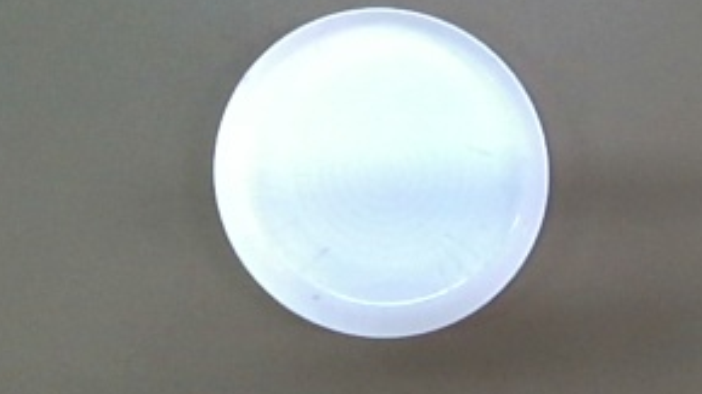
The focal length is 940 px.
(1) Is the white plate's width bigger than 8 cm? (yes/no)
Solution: Yes.
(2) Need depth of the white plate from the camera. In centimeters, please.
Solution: 53.8
